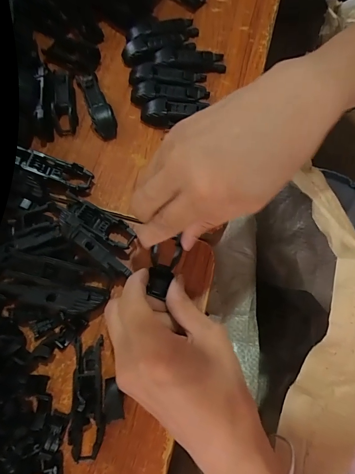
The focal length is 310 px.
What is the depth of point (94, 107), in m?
0.273
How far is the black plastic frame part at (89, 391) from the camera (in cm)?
20.3
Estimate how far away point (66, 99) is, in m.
0.275
